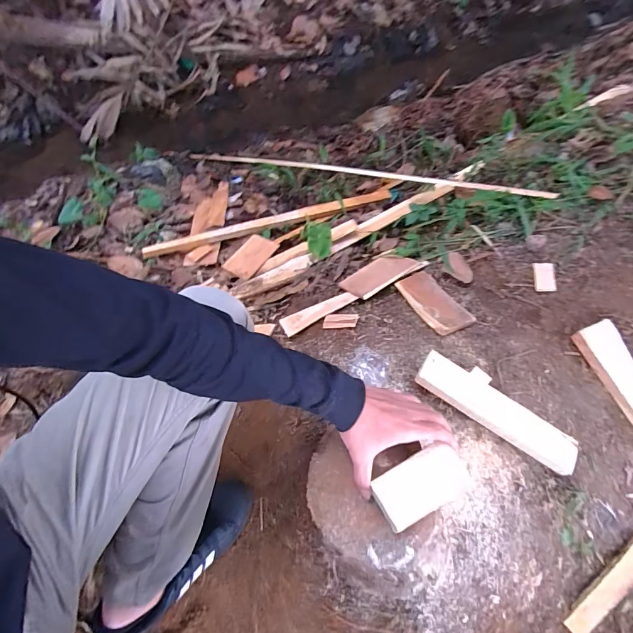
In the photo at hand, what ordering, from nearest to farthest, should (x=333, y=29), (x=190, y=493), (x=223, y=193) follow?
(x=190, y=493) < (x=223, y=193) < (x=333, y=29)

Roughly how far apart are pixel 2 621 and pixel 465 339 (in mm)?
766

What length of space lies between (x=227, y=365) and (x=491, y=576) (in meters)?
0.558

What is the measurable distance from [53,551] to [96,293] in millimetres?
301

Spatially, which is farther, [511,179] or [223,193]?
[223,193]

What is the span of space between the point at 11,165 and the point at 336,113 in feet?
5.014

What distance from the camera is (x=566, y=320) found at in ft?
2.521

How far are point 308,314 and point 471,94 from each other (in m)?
1.386

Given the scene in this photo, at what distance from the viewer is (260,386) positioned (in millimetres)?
428

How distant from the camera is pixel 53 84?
1.935 m

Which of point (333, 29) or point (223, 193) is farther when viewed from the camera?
point (333, 29)

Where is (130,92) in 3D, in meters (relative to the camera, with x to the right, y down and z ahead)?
(-0.897, -1.082, 1.841)

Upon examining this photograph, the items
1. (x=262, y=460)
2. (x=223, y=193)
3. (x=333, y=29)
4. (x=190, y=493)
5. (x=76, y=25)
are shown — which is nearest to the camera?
(x=190, y=493)

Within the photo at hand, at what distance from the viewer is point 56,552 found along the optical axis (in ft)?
1.349

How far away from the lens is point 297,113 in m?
1.929

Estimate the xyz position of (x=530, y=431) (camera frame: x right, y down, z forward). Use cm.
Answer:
(36.0, 19.2, 64.0)

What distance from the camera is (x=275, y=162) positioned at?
1453 mm

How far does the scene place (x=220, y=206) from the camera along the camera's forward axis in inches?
51.33

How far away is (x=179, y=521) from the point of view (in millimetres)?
507

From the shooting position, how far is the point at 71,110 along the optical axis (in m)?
1.812

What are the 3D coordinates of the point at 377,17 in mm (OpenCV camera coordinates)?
(347, -1713, 2180)

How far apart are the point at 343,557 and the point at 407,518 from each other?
0.328 ft

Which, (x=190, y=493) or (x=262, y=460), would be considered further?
(x=262, y=460)
